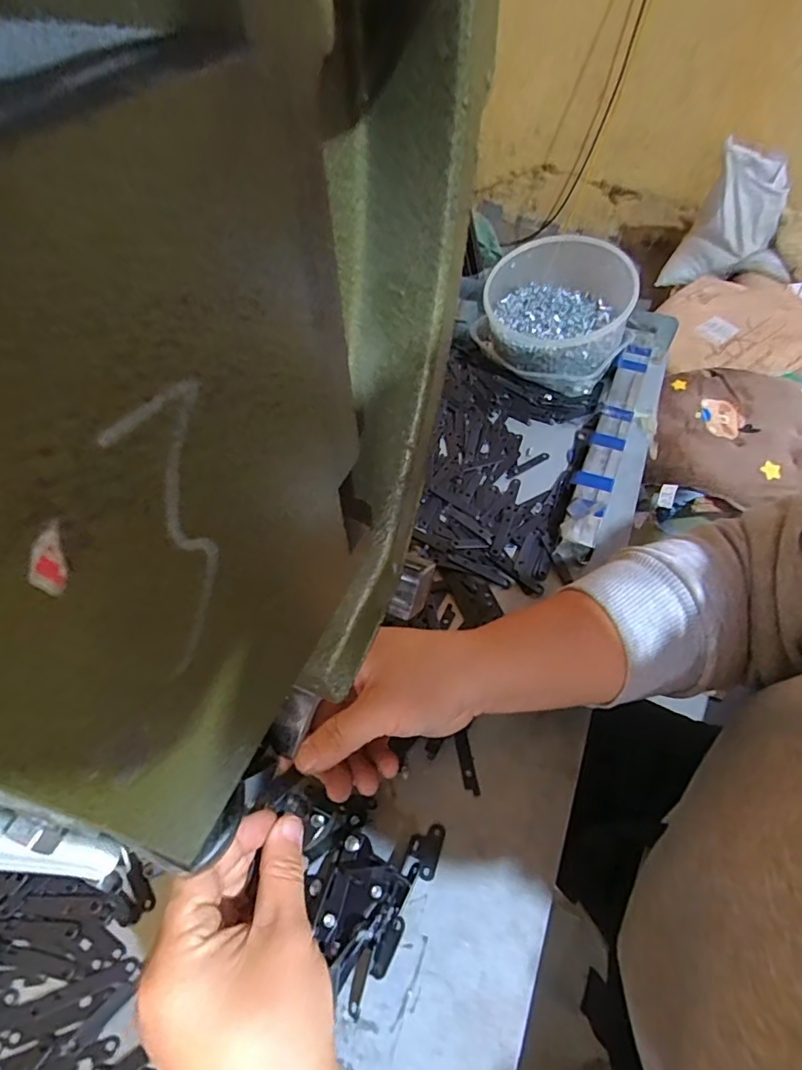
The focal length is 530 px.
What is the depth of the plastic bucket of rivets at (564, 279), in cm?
58.9
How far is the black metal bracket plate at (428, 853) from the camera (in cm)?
31.4
